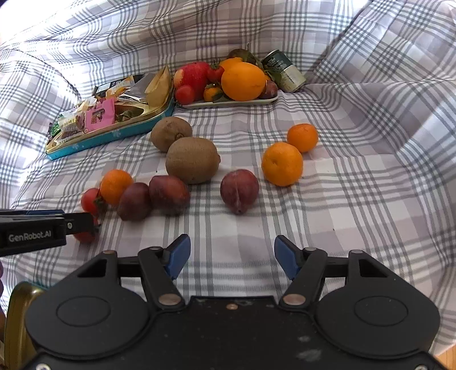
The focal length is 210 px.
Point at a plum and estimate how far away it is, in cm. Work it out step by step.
Location: (239, 188)
Edge pixels: (226, 174), (253, 204)
Size in pixels = √((253 - 226)² + (204 - 174)²) = 40 px
True size ≈ 3.7 cm
Depth = focal length · true size / size in pixels = 210 · 3.7 / 40 = 19.4 cm
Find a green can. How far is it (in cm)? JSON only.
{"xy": [276, 61], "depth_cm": 37.5}
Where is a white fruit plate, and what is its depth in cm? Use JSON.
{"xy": [221, 103], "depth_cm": 34.4}
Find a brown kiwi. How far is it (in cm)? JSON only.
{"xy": [170, 129], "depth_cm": 25.5}
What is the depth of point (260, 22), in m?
0.338
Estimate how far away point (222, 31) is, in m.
0.365
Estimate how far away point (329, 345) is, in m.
0.037
